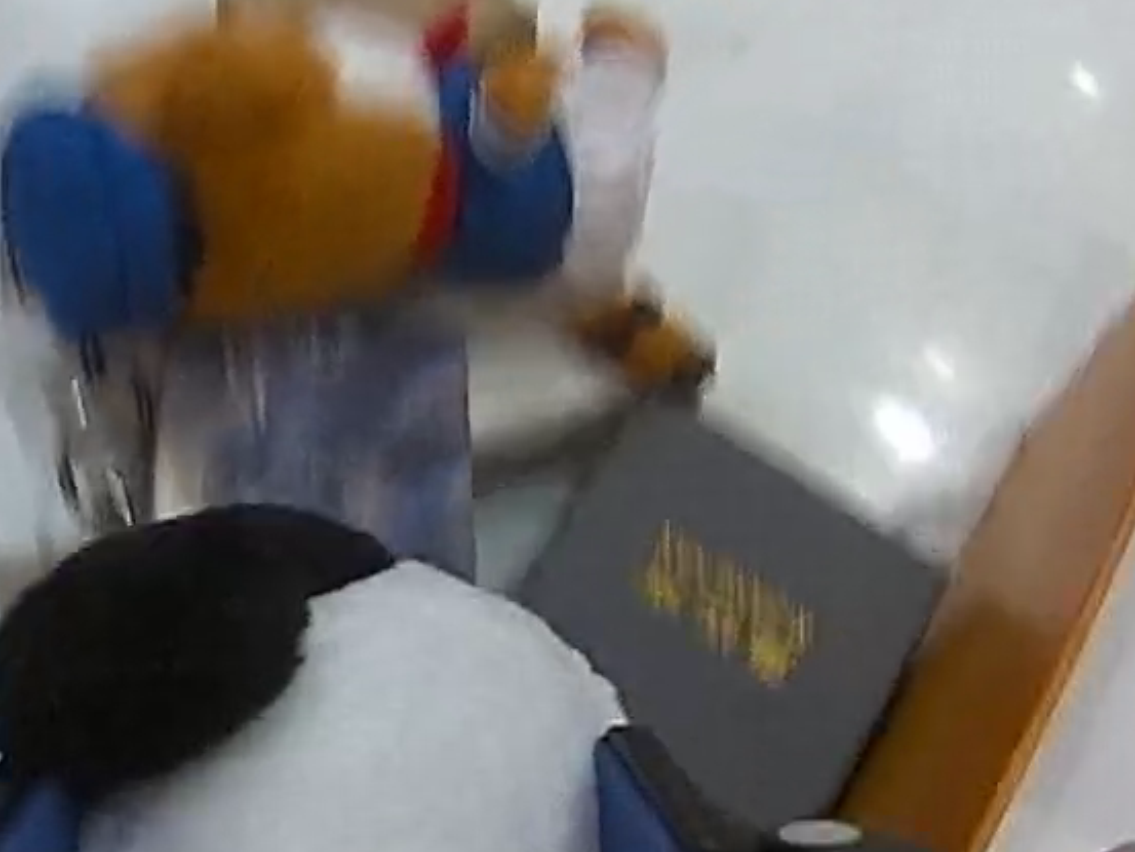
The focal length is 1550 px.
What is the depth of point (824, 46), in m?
0.408
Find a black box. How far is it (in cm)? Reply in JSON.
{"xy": [756, 625], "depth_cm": 27.8}
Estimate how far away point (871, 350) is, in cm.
35.5
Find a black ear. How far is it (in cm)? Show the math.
Position in the image: (150, 643)
Opposite edges: (7, 762), (313, 514)
Apparent span = sqrt((313 - 7)^2 + (762 - 514)^2) = 394 px
Physical span: about 3.3 cm
Distance from the camera = focal length * physical span / apparent span = 1550 * 3.3 / 394 = 13.0 cm
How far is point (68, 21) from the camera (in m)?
0.385
